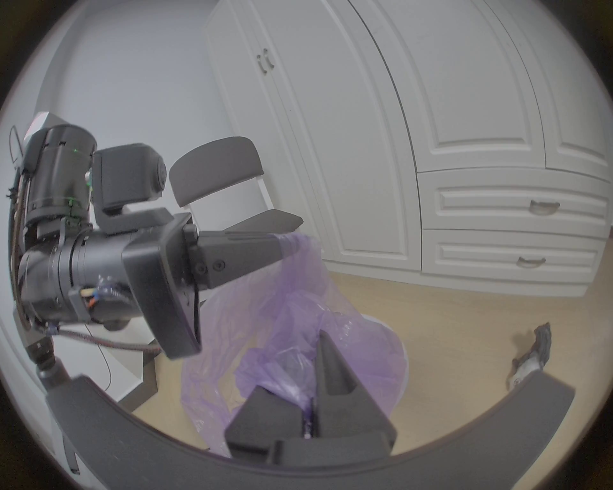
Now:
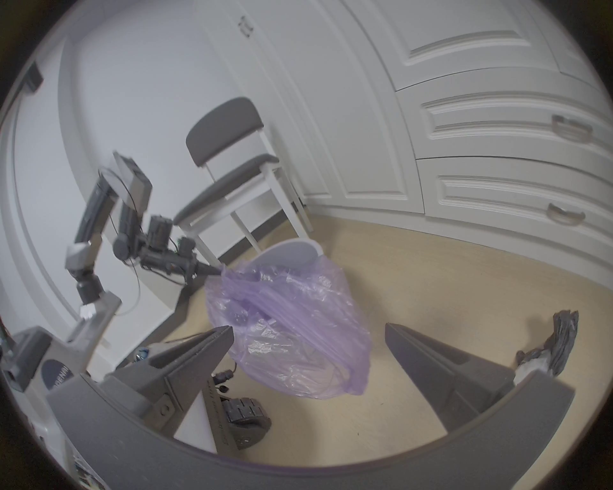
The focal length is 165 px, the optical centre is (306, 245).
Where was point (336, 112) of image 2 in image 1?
[352, 177]
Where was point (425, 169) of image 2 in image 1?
[428, 237]
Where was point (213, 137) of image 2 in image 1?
[205, 176]
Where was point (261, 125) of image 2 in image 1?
[261, 173]
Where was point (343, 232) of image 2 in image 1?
[338, 287]
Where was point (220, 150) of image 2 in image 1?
[211, 192]
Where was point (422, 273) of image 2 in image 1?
[428, 321]
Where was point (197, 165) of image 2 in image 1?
[180, 204]
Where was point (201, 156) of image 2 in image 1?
[187, 194]
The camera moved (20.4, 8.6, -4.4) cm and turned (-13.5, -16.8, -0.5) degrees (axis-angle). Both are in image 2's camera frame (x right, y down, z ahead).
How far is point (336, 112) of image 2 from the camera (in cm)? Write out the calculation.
Same point in image 1: (352, 177)
Lens distortion: too large to triangulate
Estimated depth ≈ 45.0 cm
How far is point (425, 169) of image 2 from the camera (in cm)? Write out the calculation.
Same point in image 1: (428, 237)
Lens distortion: too large to triangulate
Estimated depth ≈ 36.1 cm
